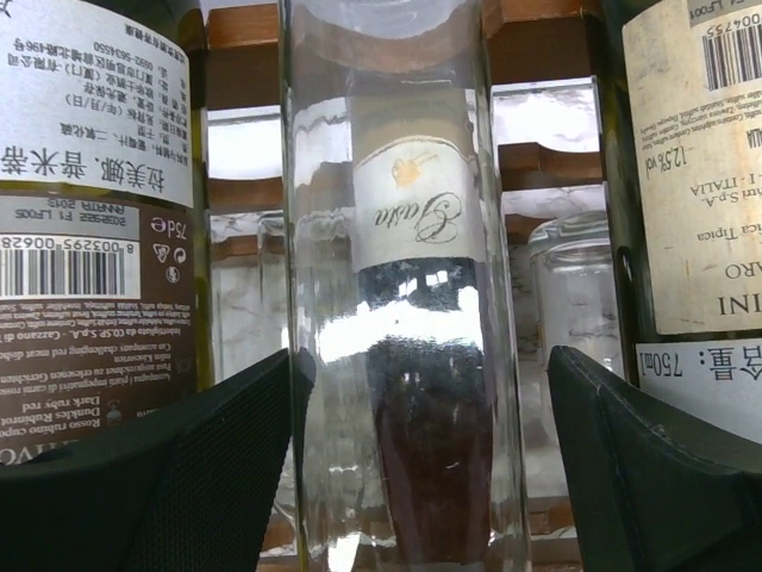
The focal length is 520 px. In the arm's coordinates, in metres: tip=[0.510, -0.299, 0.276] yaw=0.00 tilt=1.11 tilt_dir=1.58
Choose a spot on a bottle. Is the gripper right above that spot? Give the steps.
Bottle: pixel (75, 285)
Going straight down, the gripper lands at: (424, 357)
Gap right in the image ≈ -0.075 m
Gap up in the image ≈ 0.011 m
Image right, in the arm's axes = (cos(yaw), sin(yaw)) = (cos(0.00), sin(0.00)) = (1.000, 0.000)
Image up, in the arm's axes = (-sin(yaw), cos(yaw)) = (0.000, 1.000)
Move = gap right * image right + gap up * image up = -0.075 * (1.000, 0.000) + 0.011 * (0.000, 1.000) = (-0.075, 0.011) m
Target = tip + move = (0.510, -0.299) + (-0.075, 0.011) = (0.435, -0.288) m
Distance to move = sqrt((-0.075)^2 + 0.011^2) = 0.076 m
Lined up (within 0.02 m)? 0.076 >= 0.02, so no
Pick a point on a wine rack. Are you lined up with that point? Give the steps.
Wine rack: pixel (538, 50)
Going straight down, the gripper lands at: (424, 357)
Gap right in the image ≈ 0.038 m
Gap up in the image ≈ 0.104 m
Image right, in the arm's axes = (cos(yaw), sin(yaw)) = (cos(0.00), sin(0.00)) = (1.000, 0.000)
Image up, in the arm's axes = (-sin(yaw), cos(yaw)) = (0.000, 1.000)
Move = gap right * image right + gap up * image up = 0.038 * (1.000, 0.000) + 0.104 * (0.000, 1.000) = (0.038, 0.104) m
Target = tip + move = (0.510, -0.299) + (0.038, 0.104) = (0.548, -0.195) m
Distance to move = sqrt(0.038^2 + 0.104^2) = 0.111 m
Lined up (within 0.02 m)? 0.111 >= 0.02, so no
